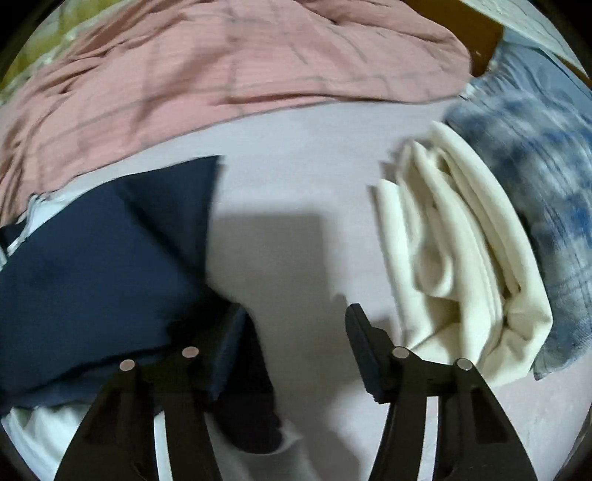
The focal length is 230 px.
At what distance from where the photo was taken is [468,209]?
0.11m

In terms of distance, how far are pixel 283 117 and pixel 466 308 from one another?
0.25m

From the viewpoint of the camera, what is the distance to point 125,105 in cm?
16.5

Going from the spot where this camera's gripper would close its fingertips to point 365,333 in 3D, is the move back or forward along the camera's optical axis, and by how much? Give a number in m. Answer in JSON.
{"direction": "back", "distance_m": 0.038}

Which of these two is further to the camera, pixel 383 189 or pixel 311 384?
pixel 383 189

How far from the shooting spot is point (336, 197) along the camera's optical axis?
0.18 metres

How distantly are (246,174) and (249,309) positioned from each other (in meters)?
0.11

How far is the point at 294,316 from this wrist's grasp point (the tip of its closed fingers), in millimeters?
5

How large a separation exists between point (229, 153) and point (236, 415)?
207 millimetres

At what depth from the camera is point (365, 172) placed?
0.19 meters

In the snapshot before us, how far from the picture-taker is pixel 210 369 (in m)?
0.07

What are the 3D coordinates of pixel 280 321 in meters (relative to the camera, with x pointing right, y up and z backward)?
(-0.009, -0.043, -0.130)

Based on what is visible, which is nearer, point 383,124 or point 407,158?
point 407,158

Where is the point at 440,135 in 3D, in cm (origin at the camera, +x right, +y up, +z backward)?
(11.0, 8.7, -13.1)

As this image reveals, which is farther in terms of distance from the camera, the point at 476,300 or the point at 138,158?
the point at 138,158

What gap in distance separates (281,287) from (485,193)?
0.15m

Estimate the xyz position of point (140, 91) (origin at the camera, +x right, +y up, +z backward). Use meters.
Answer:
(-0.175, 0.178, -0.164)

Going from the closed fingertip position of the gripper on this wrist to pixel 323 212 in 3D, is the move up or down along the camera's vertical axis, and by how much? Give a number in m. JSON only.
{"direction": "up", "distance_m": 0.064}

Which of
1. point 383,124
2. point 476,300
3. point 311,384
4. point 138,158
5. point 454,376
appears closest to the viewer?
point 454,376

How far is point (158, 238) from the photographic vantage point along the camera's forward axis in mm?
136

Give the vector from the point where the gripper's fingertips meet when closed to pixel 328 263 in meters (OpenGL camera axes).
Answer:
(0.021, 0.027, -0.020)

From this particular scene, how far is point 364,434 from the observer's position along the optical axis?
9.2cm

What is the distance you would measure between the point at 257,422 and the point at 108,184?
0.766ft

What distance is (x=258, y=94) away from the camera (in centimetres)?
22.3

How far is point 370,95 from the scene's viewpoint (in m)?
0.25

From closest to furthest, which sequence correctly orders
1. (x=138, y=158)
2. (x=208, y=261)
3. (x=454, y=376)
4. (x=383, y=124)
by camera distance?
(x=454, y=376) < (x=208, y=261) < (x=138, y=158) < (x=383, y=124)

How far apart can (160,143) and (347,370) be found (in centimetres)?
27.5
